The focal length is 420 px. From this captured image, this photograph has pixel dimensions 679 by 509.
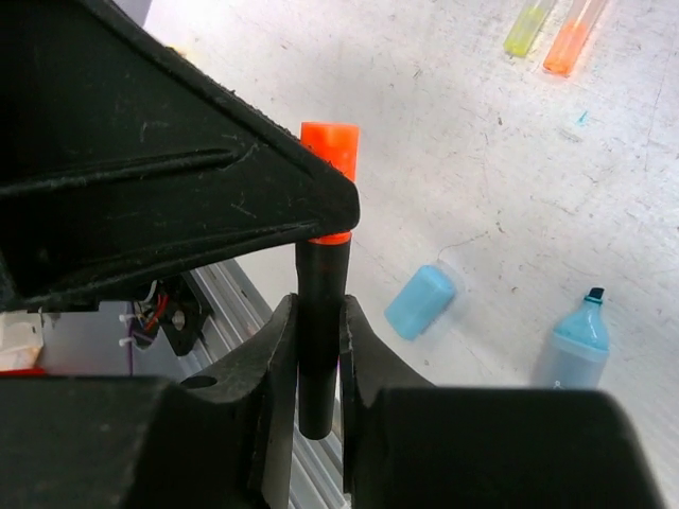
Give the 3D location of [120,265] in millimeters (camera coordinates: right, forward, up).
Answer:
(-50, 93, -1)

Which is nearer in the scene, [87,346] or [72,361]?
[87,346]

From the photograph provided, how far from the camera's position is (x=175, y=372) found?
0.43 metres

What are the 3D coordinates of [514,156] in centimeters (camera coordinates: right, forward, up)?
(9.1, 21.6, 5.4)

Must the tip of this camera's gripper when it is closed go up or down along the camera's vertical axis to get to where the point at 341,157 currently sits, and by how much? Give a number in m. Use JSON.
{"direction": "up", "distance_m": 0.044}

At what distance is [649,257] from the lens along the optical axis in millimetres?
175

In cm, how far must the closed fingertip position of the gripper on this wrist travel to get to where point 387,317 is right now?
10.0

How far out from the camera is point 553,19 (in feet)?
0.68

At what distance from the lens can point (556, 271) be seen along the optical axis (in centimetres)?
19.9

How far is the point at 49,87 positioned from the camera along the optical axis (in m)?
0.08

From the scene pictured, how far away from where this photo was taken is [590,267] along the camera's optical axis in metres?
0.19

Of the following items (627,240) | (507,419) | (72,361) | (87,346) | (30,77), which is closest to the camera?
(507,419)

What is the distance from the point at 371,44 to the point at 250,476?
28.6 cm

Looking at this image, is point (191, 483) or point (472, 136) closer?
point (191, 483)

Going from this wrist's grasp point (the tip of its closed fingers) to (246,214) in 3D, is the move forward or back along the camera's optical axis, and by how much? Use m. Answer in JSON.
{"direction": "back", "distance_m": 0.047}

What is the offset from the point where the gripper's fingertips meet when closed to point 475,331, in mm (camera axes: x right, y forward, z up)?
(80, 74, -22)

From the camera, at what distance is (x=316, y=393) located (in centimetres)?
14.3

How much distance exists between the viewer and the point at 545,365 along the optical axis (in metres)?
0.19

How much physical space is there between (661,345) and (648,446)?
43 millimetres

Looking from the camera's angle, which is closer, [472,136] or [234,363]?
[234,363]

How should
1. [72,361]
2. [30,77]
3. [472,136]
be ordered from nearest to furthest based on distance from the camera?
[30,77]
[472,136]
[72,361]

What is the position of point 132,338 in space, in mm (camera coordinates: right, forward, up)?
(-250, 496, -94)

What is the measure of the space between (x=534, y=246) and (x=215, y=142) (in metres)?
0.17

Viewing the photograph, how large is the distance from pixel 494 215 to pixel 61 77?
0.643 ft

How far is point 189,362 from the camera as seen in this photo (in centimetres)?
41.7

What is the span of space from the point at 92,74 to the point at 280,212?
0.160 ft

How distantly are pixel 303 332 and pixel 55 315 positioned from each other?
75.1 centimetres
